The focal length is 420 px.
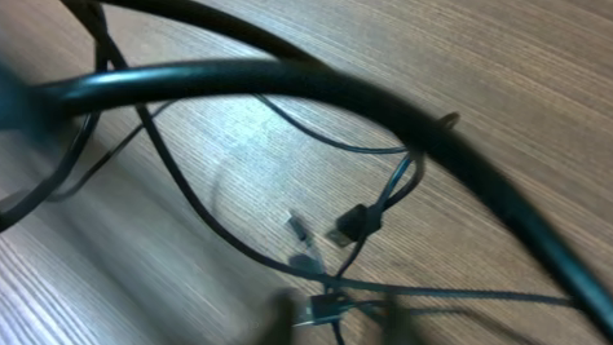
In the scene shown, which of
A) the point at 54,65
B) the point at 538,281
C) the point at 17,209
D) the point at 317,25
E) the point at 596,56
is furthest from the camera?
the point at 54,65

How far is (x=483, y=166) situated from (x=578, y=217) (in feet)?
0.224

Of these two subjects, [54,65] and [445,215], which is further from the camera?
[54,65]

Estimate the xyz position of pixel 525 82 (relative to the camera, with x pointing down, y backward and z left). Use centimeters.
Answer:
(-6.6, -28.9, -15.9)

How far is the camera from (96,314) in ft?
1.100

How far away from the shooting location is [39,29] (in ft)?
1.425

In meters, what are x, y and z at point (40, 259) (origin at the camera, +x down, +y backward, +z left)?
(0.070, -0.362, 0.215)

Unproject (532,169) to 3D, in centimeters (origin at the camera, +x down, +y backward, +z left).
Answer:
(-0.2, -27.3, -15.4)

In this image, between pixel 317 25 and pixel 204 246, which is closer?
pixel 204 246

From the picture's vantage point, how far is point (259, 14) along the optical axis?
0.367m

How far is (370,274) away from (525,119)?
154 mm

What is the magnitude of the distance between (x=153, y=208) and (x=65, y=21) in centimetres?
22.9

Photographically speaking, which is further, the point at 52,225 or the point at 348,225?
the point at 52,225

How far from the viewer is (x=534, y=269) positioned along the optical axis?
258 mm

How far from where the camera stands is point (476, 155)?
0.933ft

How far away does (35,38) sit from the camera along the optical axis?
1.419 feet

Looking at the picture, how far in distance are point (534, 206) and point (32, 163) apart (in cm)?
41.3

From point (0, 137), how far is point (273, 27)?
0.274 meters

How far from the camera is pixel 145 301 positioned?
327 mm

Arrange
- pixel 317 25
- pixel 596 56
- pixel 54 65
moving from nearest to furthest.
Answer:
pixel 596 56 → pixel 317 25 → pixel 54 65

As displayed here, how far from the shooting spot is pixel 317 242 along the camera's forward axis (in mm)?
302

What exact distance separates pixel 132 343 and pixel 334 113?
0.225 m

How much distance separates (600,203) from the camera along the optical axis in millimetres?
256
